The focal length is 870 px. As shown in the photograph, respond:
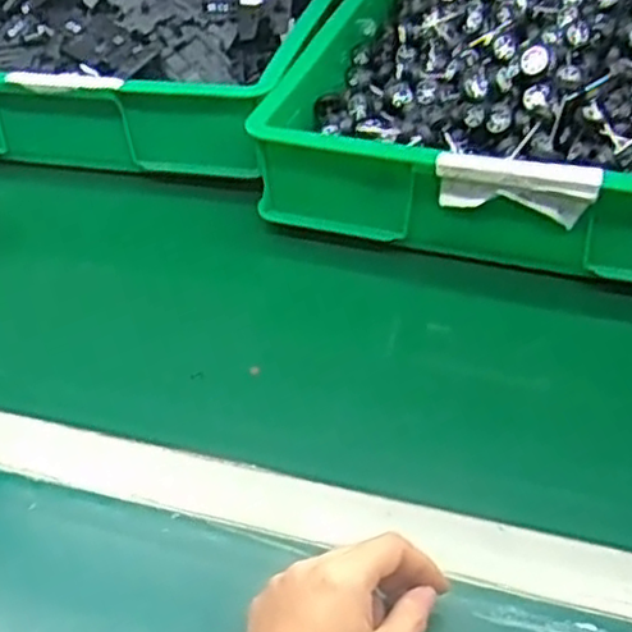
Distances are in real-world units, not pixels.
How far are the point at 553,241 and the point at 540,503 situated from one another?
0.20 meters

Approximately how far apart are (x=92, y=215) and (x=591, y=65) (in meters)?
0.40

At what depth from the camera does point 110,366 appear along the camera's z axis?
58.2cm

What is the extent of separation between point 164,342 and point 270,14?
1.082ft

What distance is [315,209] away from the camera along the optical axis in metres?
0.67

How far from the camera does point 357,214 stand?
65.7 centimetres

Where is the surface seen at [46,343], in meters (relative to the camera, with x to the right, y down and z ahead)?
(-0.197, 0.020, 0.621)

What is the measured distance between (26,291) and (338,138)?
0.27m

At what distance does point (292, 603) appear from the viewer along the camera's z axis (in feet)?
1.21

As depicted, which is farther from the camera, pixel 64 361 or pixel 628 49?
pixel 628 49

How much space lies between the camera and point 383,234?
0.66m

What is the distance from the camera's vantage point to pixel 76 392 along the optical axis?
56.2cm

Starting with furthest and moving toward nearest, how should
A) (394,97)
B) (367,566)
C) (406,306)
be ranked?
(394,97) → (406,306) → (367,566)

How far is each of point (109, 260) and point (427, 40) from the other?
323 millimetres

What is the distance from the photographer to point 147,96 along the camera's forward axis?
697 mm

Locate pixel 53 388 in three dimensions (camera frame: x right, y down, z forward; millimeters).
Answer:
(-176, 48, 566)

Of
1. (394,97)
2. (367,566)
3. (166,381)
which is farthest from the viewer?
(394,97)

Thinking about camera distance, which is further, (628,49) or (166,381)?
(628,49)

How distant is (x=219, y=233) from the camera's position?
2.298 feet

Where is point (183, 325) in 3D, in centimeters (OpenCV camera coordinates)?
(-9.8, 0.8, 63.8)

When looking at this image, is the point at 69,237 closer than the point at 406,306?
No

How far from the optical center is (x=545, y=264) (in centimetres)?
62.6

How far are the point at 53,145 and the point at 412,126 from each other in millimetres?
309
